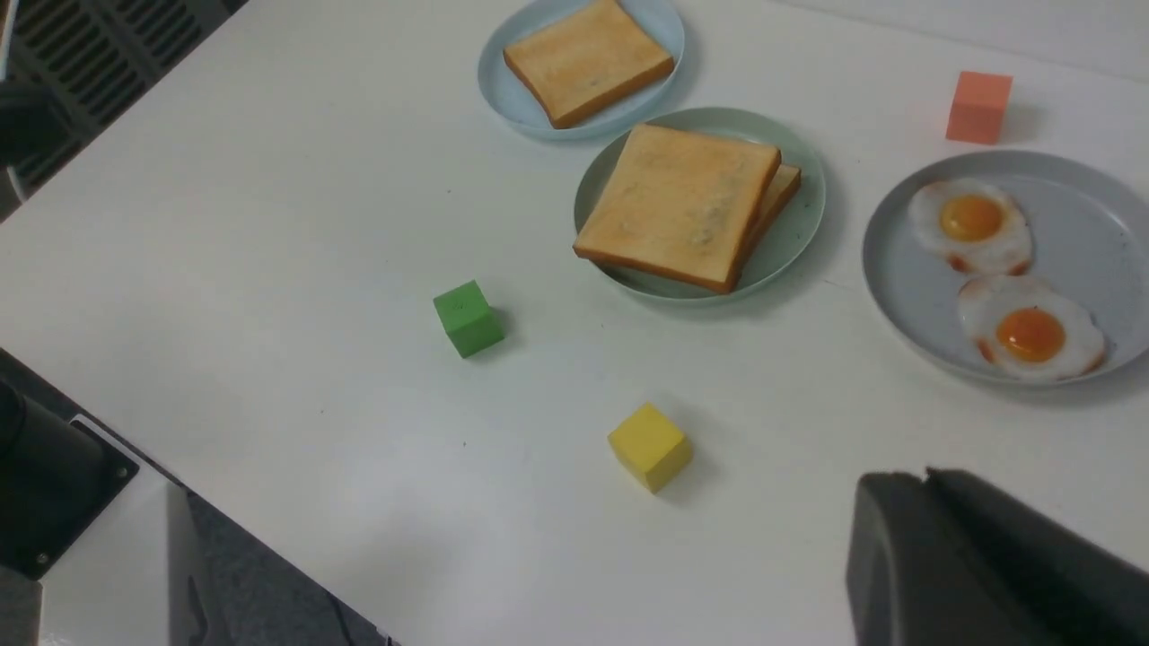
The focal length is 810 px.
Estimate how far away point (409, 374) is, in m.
0.601
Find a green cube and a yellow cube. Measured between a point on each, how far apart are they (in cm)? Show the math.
Green cube: at (469, 319), depth ≈ 57.3 cm
Yellow cube: at (648, 440), depth ≈ 49.5 cm
Offset in the image plane ≈ 14.3 cm
Depth offset = 57.3 - 49.5 = 7.8 cm
Distance = √(offset in the image plane² + depth offset²) = √(14.3² + 7.8²) = 16.3 cm
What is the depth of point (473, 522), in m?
0.528
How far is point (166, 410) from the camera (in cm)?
63.2
